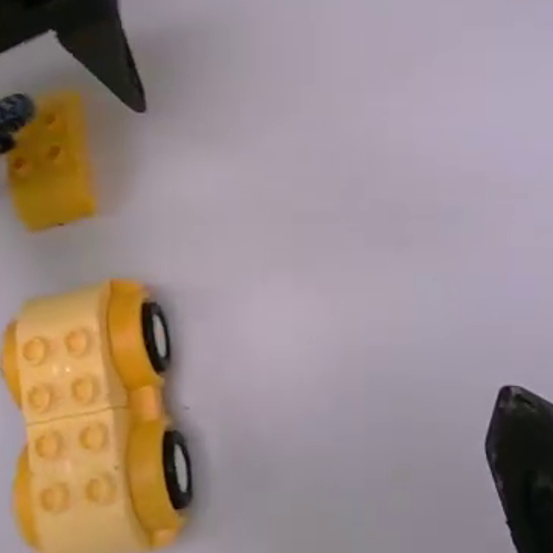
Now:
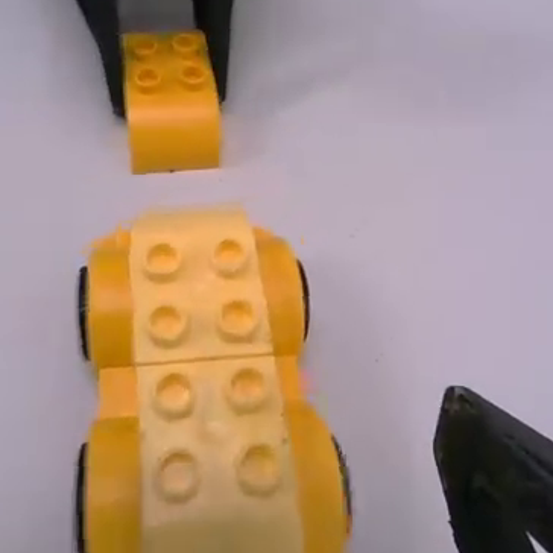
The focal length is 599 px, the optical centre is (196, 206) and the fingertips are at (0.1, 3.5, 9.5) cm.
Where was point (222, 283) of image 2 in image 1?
[73, 362]
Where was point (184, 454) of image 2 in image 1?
[55, 485]
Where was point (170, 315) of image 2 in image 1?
[41, 392]
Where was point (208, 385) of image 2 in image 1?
[69, 436]
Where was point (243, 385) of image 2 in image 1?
[90, 433]
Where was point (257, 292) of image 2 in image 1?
[98, 364]
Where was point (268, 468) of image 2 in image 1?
[105, 487]
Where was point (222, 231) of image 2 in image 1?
[73, 323]
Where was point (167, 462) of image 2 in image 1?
[46, 491]
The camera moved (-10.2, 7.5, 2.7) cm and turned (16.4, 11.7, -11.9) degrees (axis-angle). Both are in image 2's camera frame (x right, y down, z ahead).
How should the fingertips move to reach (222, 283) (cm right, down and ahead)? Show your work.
Match in image 1: (73, 362)
Lens distortion: small
With the camera's turn undone = (73, 362) rotated by (-16.4, -11.7, 11.9) degrees = (-145, 535)
Parallax in x = -145 - 222 = -367 px
Pixels from centre = -145 - 196 = -341 px
Depth = (focal length * move right - pixels from centre * move ahead) / parallax = (599 * (-10.2) - (-341) * 2.7) / (-367) = (-6109.8 - (-920.7)) / (-367) = -5189.1 / (-367) = 14.1 cm
Right of the camera = (x - centre x) * depth / focal length = (222 - 196) * 14.1 / 599 = 0.6 cm
Down from the camera = (y - centre y) * depth / focal length = (283 - 206) * 14.1 / 599 = 1.8 cm
From the fingertips = (right, down, depth) - fingertips = (0.6, 1.8, 14.1) - (0.1, 3.5, 9.5) = (0.5, -1.7, 4.6) cm
Between the fingers? no
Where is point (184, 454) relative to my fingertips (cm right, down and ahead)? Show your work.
Match in image 1: (55, 485)
Lens distortion: small
With the camera's turn undone = (55, 485) rotated by (-16.4, -11.7, 11.9) degrees = (-225, 711)
Parallax in x = -225 - 184 = -409 px
Pixels from centre = -225 - 196 = -421 px
Depth = (focal length * move right - pixels from centre * move ahead) / parallax = (599 * (-10.2) - (-421) * 2.7) / (-409) = (-6109.8 - (-1136.7)) / (-409) = -4973.1 / (-409) = 12.2 cm
Right of the camera = (x - centre x) * depth / focal length = (184 - 196) * 12.2 / 599 = -0.2 cm
Down from the camera = (y - centre y) * depth / focal length = (454 - 206) * 12.2 / 599 = 5.1 cm
From the fingertips = (right, down, depth) - fingertips = (-0.2, 5.1, 12.2) - (0.1, 3.5, 9.5) = (-0.3, 1.6, 2.7) cm
Between the fingers? no
